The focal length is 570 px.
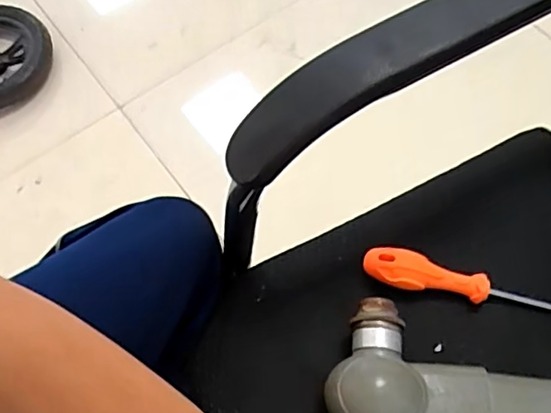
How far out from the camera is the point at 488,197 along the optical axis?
1.792ft

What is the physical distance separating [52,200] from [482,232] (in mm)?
882

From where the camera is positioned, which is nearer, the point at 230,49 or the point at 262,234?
the point at 262,234

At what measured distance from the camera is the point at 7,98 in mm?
1156

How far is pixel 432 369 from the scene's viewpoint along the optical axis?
1.479 feet

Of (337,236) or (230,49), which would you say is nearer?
(337,236)

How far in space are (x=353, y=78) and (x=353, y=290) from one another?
0.699ft

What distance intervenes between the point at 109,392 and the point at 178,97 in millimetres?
1006

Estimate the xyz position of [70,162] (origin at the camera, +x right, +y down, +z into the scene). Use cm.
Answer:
(-42.1, -8.9, 117.7)

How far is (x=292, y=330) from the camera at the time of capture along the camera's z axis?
19.60 inches

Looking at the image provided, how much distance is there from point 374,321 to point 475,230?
0.15m

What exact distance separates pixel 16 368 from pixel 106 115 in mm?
996

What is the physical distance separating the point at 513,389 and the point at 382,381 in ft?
0.35

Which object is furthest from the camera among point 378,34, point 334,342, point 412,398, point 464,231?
point 464,231

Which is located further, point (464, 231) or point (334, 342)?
point (464, 231)

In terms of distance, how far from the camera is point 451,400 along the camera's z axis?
1.412ft

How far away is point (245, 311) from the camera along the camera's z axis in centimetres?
50.8

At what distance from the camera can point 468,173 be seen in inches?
23.25

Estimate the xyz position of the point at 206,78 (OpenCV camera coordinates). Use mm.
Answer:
(-154, -284, 1286)

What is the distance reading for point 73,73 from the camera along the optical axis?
1220 mm

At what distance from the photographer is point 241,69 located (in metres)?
1.32

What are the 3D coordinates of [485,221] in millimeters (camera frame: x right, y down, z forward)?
(196, 14, 536)

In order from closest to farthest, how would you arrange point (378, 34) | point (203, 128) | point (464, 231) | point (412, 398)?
point (378, 34) → point (412, 398) → point (464, 231) → point (203, 128)
